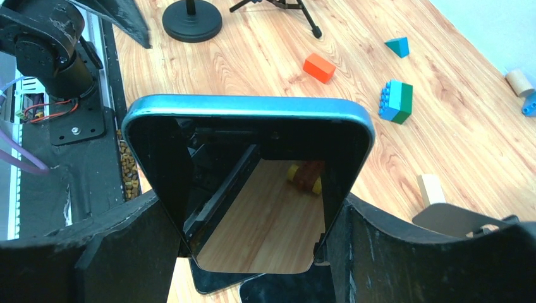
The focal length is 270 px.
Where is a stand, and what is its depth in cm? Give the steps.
Pixel: (192, 22)
Edges: (162, 21), (222, 21)
Span in pixels = 222 - 162 = 60 px
Real span ≈ 10.9 cm
Depth = focal length · real span / span in pixels = 270 · 10.9 / 60 = 49.0 cm
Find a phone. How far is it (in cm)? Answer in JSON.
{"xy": [200, 137], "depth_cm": 8.4}
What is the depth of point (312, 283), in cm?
31.9
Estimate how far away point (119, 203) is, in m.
0.35
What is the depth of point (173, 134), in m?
0.08
